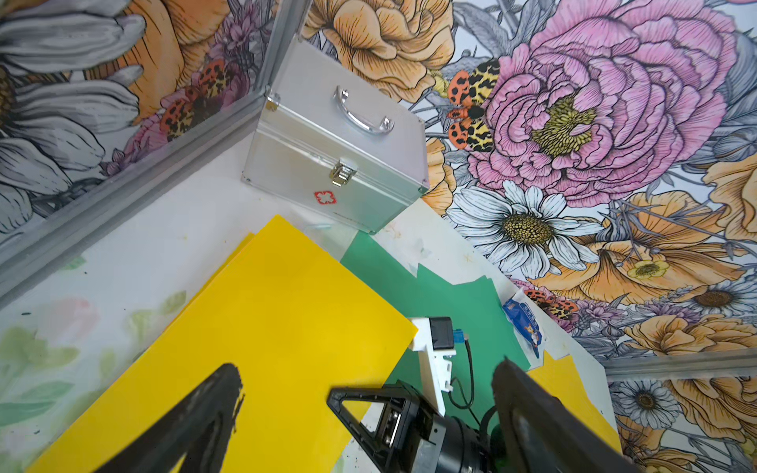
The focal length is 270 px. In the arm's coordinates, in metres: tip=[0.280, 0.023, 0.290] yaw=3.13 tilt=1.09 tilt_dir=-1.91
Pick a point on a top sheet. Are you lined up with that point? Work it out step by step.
Top sheet: at (278, 319)
Spot straight below the gripper: (254, 389)
Error right in the image ≈ 0.008 m
Error up in the image ≈ 0.059 m
Image right, in the arm's axes = (cos(yaw), sin(yaw)) = (cos(3.13), sin(3.13)) = (-1.000, 0.012)
Image up, in the arm's axes = (-sin(yaw), cos(yaw)) = (-0.012, -1.000)
Move = error right * image right + error up * image up = 0.008 * (-1.000, 0.012) + 0.059 * (-0.012, -1.000) = (-0.009, -0.059) m
New position = tip + move = (0.280, 0.023) + (-0.009, -0.059) = (0.271, -0.036) m
Distance to move = sqrt((-0.009)^2 + (-0.059)^2) = 0.060 m
Lined up (within 0.02 m)? 0.060 >= 0.02, so no
